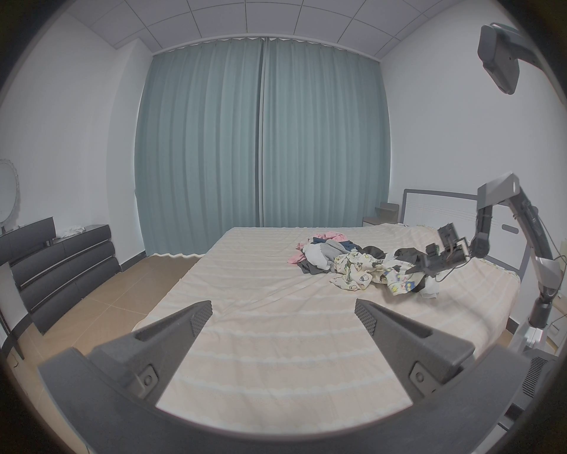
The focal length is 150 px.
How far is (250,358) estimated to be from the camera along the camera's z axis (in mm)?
278

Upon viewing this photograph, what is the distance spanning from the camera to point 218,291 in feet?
1.73

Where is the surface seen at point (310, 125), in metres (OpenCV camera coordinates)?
(0.312, -1.154, 1.532)

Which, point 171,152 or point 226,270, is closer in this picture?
point 226,270

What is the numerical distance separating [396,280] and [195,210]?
190.5 cm

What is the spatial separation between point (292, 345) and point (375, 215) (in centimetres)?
210.5

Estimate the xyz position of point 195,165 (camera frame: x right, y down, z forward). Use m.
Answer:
(-0.986, -0.695, 1.514)

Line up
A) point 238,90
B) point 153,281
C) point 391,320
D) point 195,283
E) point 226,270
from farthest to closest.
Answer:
1. point 238,90
2. point 153,281
3. point 226,270
4. point 195,283
5. point 391,320

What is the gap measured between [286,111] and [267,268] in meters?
1.67

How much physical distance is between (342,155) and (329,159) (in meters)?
0.19

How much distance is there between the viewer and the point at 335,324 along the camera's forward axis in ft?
1.26

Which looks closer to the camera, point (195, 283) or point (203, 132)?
point (195, 283)

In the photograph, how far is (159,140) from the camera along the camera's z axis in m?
1.35

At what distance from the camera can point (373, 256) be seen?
28.13 inches

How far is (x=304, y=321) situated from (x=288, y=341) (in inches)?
3.32

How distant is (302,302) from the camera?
0.48 metres

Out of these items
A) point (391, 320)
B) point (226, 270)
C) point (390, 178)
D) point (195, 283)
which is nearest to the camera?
point (391, 320)

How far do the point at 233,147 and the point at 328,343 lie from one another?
178.5 centimetres

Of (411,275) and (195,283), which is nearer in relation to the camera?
(411,275)

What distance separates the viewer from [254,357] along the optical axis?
0.28 meters

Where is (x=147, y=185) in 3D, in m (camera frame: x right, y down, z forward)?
(-1.656, -0.503, 1.449)

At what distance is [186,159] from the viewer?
1.48 m

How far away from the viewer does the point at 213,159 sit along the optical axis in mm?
1521
